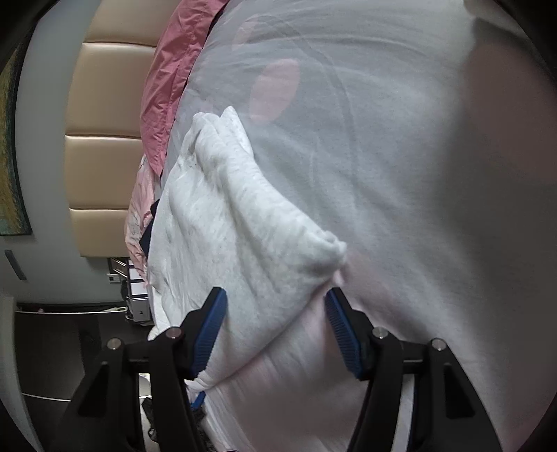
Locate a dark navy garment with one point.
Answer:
(148, 229)

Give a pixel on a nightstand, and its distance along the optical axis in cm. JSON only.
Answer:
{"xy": [134, 288], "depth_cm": 122.2}

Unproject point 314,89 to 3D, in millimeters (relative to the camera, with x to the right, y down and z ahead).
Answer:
(27, -96, 123)

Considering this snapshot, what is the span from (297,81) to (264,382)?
266 mm

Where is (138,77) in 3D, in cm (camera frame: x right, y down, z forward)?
(-60.9, -67.3, 61.2)

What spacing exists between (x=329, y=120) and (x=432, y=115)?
6.5 centimetres

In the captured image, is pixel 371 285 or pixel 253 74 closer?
pixel 371 285

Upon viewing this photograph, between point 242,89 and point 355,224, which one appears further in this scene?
point 242,89

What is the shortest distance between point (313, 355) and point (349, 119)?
15.3cm

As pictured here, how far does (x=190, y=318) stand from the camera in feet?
0.277

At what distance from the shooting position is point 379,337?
66 mm

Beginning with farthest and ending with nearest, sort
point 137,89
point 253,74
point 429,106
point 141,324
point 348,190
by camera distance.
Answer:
point 141,324
point 137,89
point 253,74
point 348,190
point 429,106

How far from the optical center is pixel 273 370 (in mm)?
156

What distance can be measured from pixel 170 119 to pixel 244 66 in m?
0.457

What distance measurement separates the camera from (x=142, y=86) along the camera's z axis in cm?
65.8

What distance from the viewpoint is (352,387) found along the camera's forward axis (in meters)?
0.098

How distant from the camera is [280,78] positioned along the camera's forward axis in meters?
0.148

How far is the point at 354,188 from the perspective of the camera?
0.345ft

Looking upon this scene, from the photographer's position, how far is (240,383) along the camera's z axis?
20.4cm
